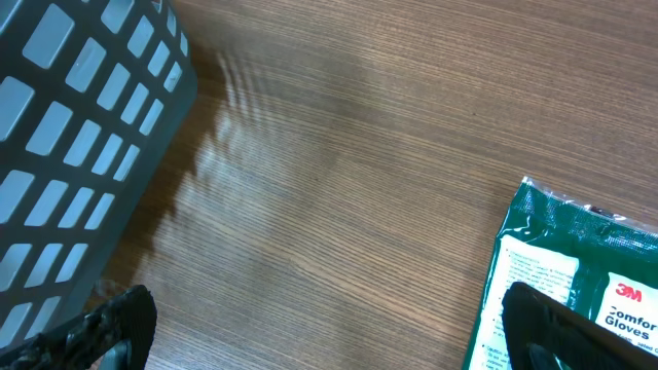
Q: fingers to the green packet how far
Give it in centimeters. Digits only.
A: 22.1
